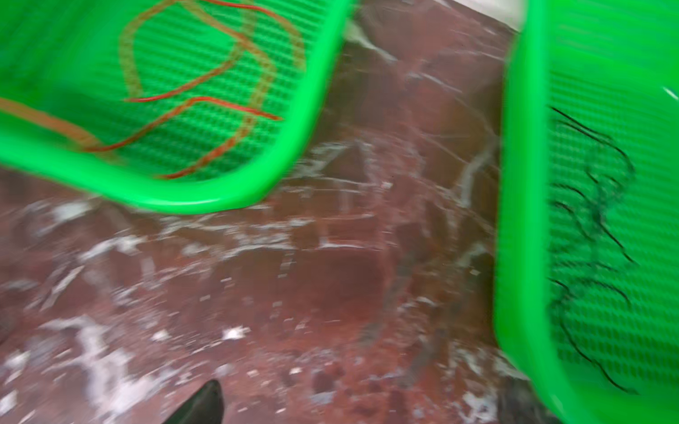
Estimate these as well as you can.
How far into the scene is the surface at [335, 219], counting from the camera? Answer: 25.6 cm
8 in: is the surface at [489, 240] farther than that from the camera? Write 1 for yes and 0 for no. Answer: 1
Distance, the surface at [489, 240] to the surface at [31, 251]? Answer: 35.8 cm
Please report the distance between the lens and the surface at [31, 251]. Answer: 23.7 cm
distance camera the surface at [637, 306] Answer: 23.6 cm
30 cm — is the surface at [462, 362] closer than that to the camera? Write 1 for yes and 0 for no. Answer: 1
